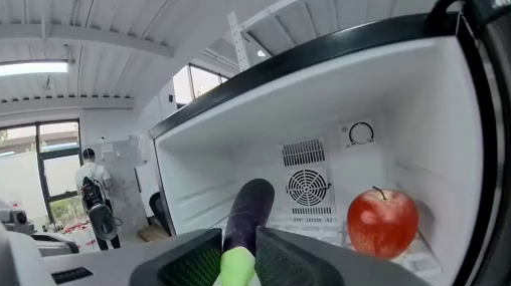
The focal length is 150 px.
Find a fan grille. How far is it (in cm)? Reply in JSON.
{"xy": [309, 187], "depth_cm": 29.4}
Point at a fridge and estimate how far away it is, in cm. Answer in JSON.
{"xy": [366, 103], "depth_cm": 17.0}
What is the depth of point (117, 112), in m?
2.672
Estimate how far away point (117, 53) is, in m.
1.578
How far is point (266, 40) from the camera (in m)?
0.840
